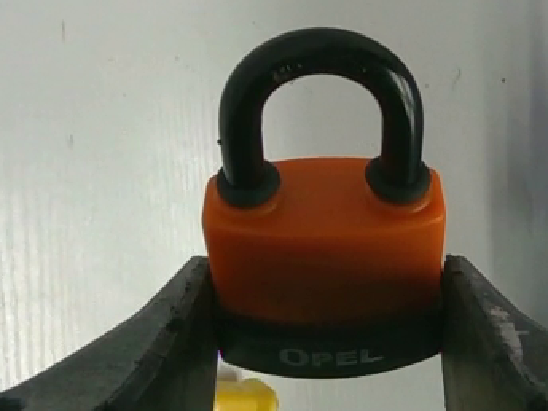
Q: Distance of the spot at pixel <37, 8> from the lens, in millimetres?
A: 279 mm
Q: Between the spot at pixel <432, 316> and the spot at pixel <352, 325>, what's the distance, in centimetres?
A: 1.6 cm
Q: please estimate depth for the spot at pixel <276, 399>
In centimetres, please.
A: 33.3 cm
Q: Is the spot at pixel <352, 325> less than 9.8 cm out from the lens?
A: no
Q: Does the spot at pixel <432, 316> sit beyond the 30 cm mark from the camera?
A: no
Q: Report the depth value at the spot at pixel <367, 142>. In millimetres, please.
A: 394 mm
